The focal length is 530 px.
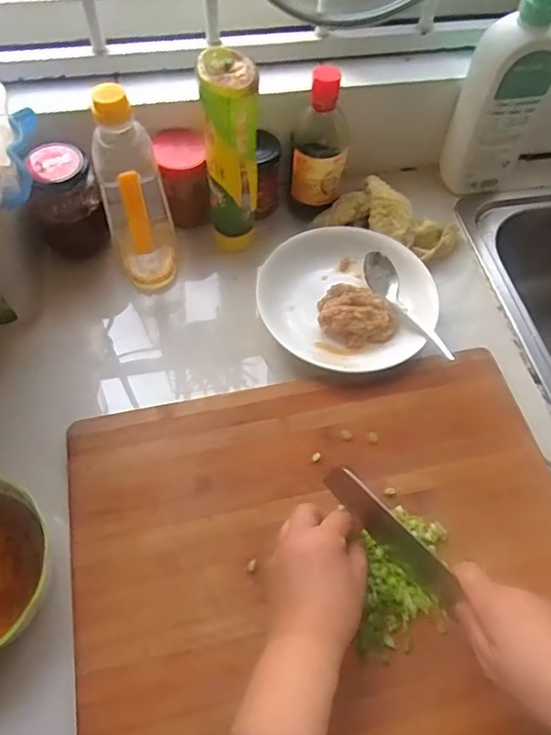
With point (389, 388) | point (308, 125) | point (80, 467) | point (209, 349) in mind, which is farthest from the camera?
point (209, 349)

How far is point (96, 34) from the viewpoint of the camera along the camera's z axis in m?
0.60

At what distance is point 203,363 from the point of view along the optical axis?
3.803 ft

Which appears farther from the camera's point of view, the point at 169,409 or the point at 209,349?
the point at 209,349

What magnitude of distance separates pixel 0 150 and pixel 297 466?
15.91 inches

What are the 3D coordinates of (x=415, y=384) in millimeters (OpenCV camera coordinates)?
(149, 18, 569)

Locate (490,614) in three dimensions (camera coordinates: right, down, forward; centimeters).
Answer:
(14.7, 16.9, 36.6)

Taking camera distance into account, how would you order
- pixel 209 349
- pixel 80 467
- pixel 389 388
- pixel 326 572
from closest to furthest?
pixel 326 572 → pixel 80 467 → pixel 389 388 → pixel 209 349

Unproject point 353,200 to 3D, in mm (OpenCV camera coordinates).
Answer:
(99, -211, 676)

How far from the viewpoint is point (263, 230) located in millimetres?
704

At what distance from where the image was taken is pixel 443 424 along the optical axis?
544 mm

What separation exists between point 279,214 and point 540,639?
1.846ft

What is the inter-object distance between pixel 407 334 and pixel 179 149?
1.131 feet

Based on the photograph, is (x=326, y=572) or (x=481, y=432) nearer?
(x=326, y=572)

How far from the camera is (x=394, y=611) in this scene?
0.45 metres

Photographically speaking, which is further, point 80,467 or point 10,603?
point 80,467

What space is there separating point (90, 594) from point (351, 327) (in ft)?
1.21

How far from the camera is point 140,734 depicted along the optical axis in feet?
1.31

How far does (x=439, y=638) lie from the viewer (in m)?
0.44

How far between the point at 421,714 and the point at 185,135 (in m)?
0.63

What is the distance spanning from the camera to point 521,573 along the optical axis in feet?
1.57

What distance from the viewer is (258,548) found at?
47.8 centimetres

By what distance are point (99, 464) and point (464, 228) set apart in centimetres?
54.1
